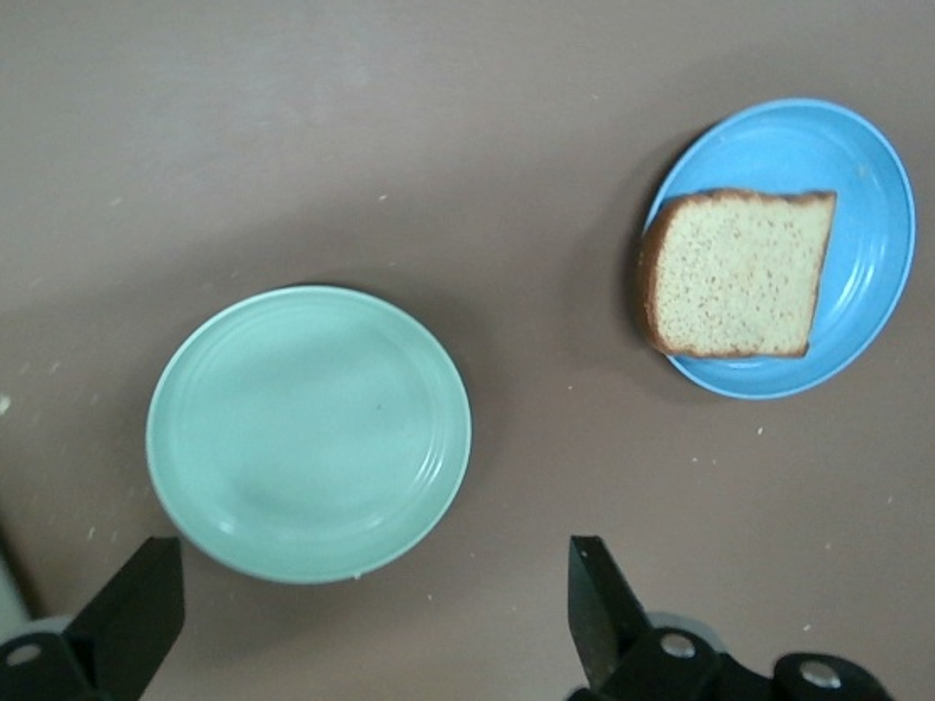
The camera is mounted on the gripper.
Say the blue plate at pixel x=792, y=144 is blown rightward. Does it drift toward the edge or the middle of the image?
the edge
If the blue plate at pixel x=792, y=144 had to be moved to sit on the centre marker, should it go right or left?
left
